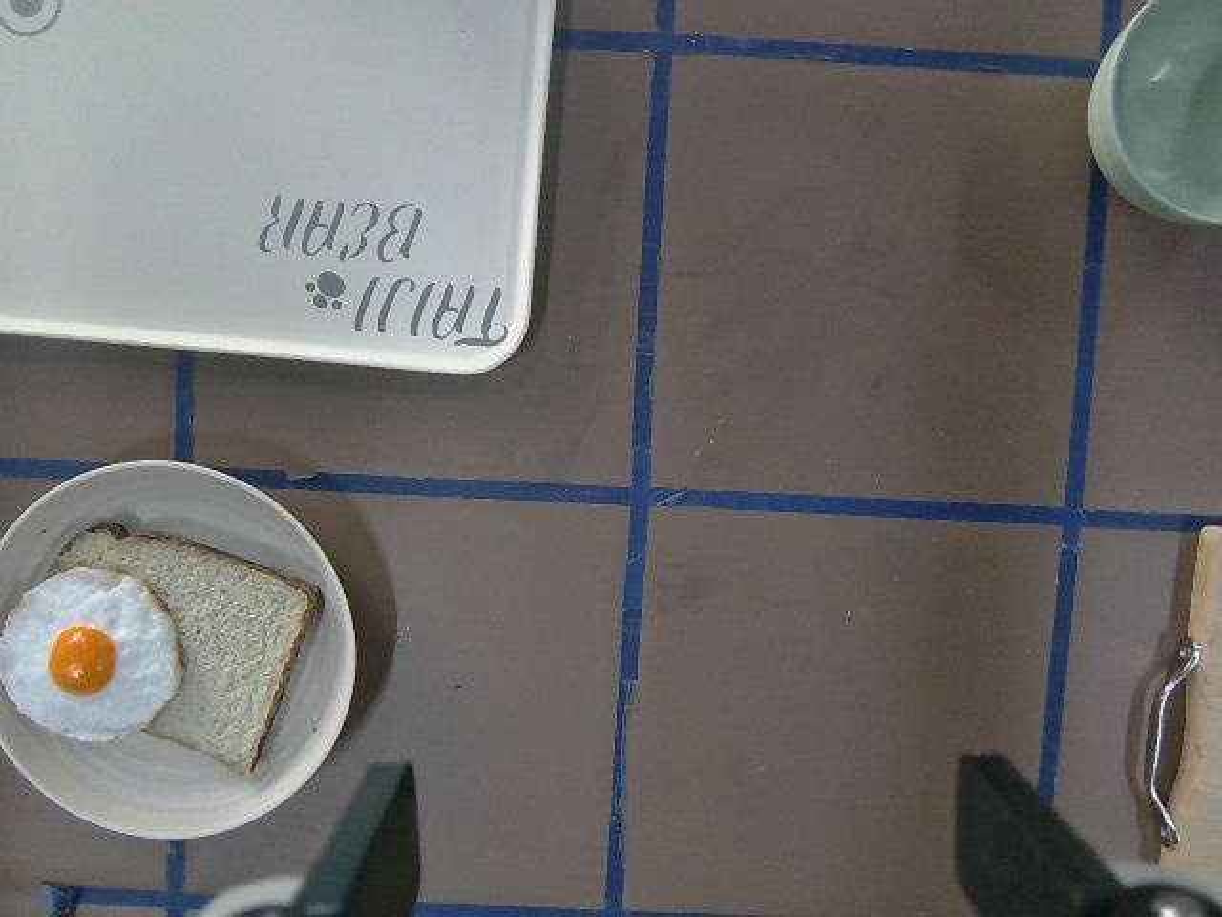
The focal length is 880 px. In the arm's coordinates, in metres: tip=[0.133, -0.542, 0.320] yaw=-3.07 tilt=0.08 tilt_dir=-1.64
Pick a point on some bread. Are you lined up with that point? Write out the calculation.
Bread: pixel (243, 616)
Spot straight below the gripper: (633, 557)
Gap right in the image ≈ -0.204 m
Gap up in the image ≈ -0.023 m
Image right, in the arm's axes = (cos(yaw), sin(yaw)) = (cos(-3.07), sin(-3.07)) = (-0.997, -0.072)
Image up, in the arm's axes = (-sin(yaw), cos(yaw)) = (0.072, -0.997)
Move = gap right × image right + gap up × image up = -0.204 × (-0.997, -0.072) + (-0.023) × (0.072, -0.997) = (0.202, 0.038) m
Target = tip + move = (0.133, -0.542) + (0.202, 0.038) = (0.335, -0.504) m
Length of the move = √(0.202² + 0.038²) = 0.206 m
Lined up (within 0.02 m)? 0.206 ≥ 0.02, so no
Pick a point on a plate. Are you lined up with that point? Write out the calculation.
Plate: pixel (138, 784)
Spot straight below the gripper: (633, 557)
Gap right in the image ≈ -0.270 m
Gap up in the image ≈ -0.117 m
Image right, in the arm's axes = (cos(yaw), sin(yaw)) = (cos(-3.07), sin(-3.07)) = (-0.997, -0.072)
Image up, in the arm's axes = (-sin(yaw), cos(yaw)) = (0.072, -0.997)
Move = gap right × image right + gap up × image up = -0.270 × (-0.997, -0.072) + (-0.117) × (0.072, -0.997) = (0.261, 0.136) m
Target = tip + move = (0.133, -0.542) + (0.261, 0.136) = (0.394, -0.406) m
Length of the move = √(0.261² + 0.136²) = 0.294 m
Lined up (within 0.02 m)? 0.294 ≥ 0.02, so no
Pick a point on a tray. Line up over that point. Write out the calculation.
Tray: pixel (298, 180)
Spot straight below the gripper: (633, 557)
Gap right in the image ≈ -0.173 m
Gap up in the image ≈ 0.204 m
Image right, in the arm's axes = (cos(yaw), sin(yaw)) = (cos(-3.07), sin(-3.07)) = (-0.997, -0.072)
Image up, in the arm's axes = (-sin(yaw), cos(yaw)) = (0.072, -0.997)
Move = gap right × image right + gap up × image up = -0.173 × (-0.997, -0.072) + 0.204 × (0.072, -0.997) = (0.187, -0.191) m
Target = tip + move = (0.133, -0.542) + (0.187, -0.191) = (0.320, -0.733) m
Length of the move = √(0.187² + (-0.191)²) = 0.267 m
Lined up to begin with (within 0.02 m)? 0.267 ≥ 0.02, so no
